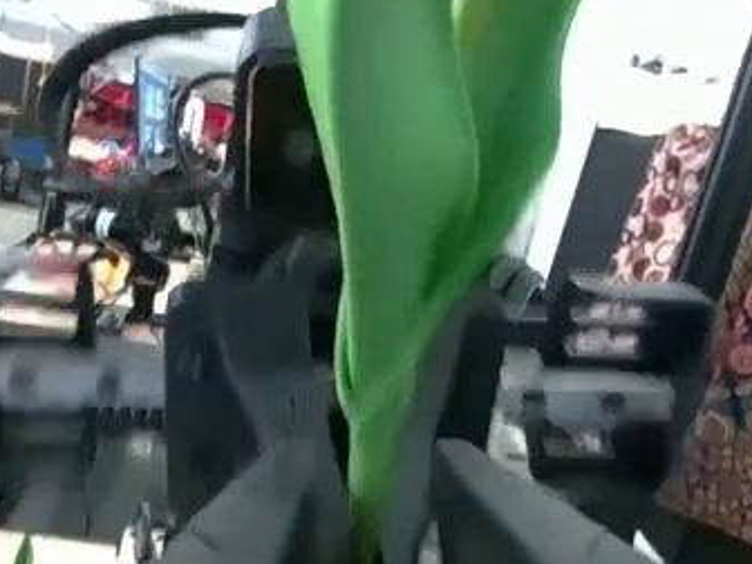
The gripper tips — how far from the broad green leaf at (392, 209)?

about 4.5 centimetres

